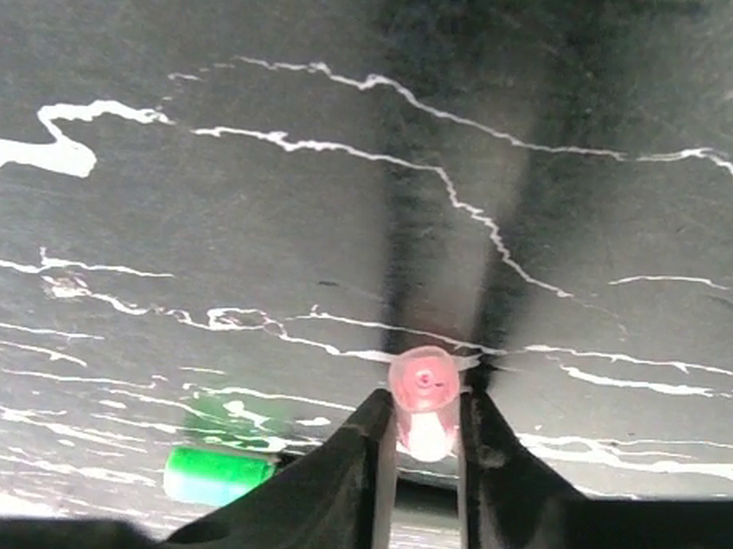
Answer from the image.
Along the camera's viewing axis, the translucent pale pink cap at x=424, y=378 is 131 mm out.
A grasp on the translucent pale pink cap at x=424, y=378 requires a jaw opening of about 12 mm.
